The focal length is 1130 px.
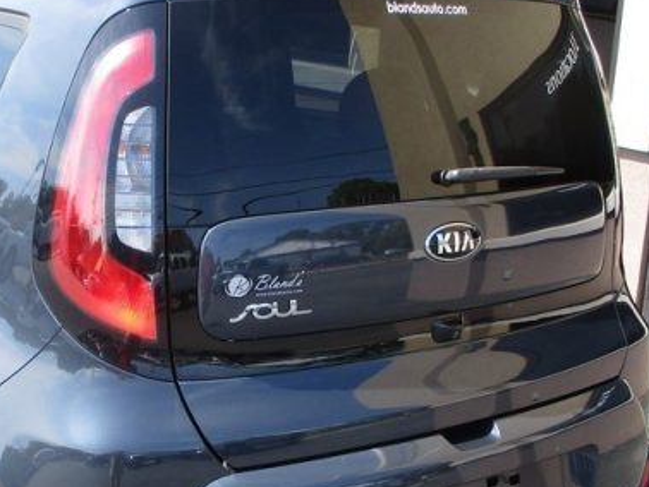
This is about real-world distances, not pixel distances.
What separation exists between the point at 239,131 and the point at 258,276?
30 centimetres

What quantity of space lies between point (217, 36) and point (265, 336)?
0.62 metres

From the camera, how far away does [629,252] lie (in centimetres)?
623

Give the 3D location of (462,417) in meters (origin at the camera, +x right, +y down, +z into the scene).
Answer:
(0.30, 0.39, 2.53)

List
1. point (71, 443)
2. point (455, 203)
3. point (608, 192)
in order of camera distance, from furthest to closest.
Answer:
point (608, 192), point (455, 203), point (71, 443)

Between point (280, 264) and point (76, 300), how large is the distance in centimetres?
42

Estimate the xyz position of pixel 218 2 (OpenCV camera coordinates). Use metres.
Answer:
(-0.22, -0.49, 2.33)

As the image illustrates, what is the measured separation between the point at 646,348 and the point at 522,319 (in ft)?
1.63

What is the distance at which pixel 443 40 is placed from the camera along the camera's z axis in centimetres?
264

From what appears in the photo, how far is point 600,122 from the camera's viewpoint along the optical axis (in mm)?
3032

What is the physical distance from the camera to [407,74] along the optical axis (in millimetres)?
2554

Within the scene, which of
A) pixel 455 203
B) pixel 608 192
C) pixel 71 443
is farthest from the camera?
pixel 608 192

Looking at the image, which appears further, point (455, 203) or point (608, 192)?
point (608, 192)

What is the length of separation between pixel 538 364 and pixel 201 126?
1011 millimetres

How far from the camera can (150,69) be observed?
225 cm

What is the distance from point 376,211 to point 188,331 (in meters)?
0.49

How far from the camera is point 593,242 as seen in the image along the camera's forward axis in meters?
2.92

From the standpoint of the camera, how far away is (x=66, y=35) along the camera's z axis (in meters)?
2.39

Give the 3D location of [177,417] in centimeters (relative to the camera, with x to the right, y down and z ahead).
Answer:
(-29, 34, 218)

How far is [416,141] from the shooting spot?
2533 millimetres

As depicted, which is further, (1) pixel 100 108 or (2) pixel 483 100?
(2) pixel 483 100

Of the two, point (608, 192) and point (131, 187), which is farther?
point (608, 192)

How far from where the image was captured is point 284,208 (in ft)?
7.58
